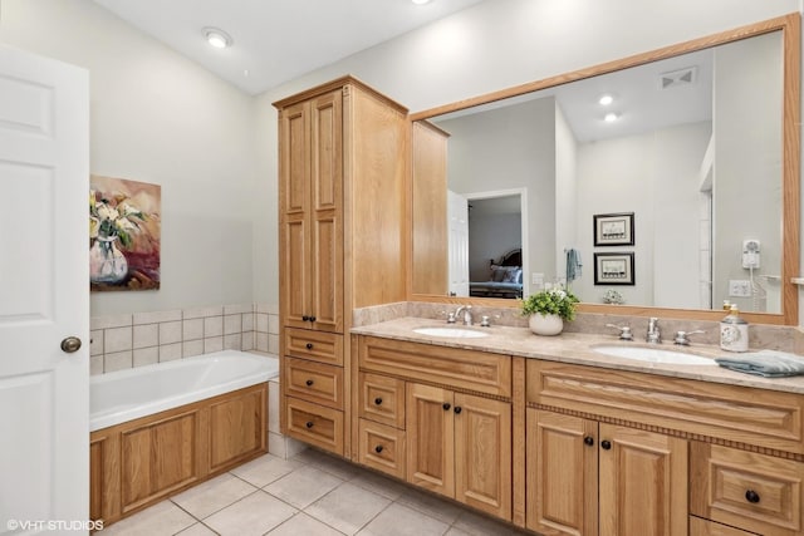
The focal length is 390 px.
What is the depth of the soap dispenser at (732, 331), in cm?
156.2
